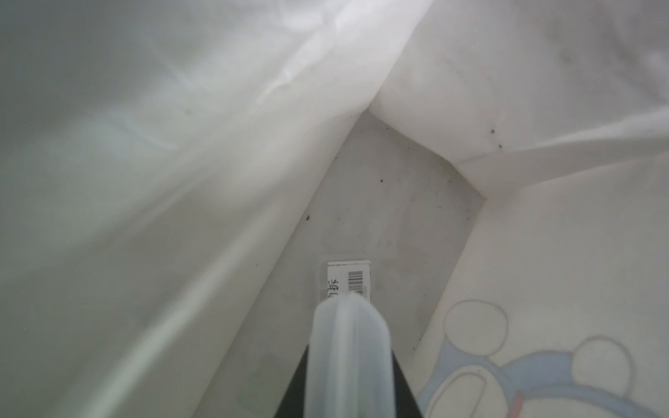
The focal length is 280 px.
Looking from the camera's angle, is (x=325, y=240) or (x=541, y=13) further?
(x=325, y=240)

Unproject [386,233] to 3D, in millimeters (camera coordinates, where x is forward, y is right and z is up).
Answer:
(210, 40, -17)

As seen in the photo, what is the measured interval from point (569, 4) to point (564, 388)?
133 millimetres

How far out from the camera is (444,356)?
0.610 feet

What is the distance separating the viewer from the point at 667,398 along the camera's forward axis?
88 millimetres

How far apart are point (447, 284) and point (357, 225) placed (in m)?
0.082

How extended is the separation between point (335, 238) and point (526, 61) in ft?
0.489

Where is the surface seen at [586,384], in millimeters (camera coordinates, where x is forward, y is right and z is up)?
(109, 100, -65)

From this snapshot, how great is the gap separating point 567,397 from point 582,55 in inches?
4.84

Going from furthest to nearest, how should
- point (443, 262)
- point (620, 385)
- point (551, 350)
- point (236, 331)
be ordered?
1. point (443, 262)
2. point (236, 331)
3. point (551, 350)
4. point (620, 385)

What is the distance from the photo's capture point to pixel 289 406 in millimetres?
68

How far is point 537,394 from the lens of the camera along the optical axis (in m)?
0.125

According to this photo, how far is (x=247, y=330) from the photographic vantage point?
0.194 metres

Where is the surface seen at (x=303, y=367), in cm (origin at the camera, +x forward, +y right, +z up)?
(8.0, -0.8, -4.2)

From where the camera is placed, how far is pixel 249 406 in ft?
0.631

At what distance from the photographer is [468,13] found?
0.080 m

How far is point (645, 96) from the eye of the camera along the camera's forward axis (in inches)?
2.56

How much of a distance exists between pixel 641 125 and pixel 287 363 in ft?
0.683

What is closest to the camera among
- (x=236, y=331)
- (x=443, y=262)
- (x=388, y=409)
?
(x=388, y=409)

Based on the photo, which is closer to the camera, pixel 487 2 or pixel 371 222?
pixel 487 2

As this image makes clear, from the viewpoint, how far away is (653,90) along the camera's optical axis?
0.063 m

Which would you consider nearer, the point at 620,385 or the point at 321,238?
the point at 620,385

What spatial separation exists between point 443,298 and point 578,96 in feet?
0.543
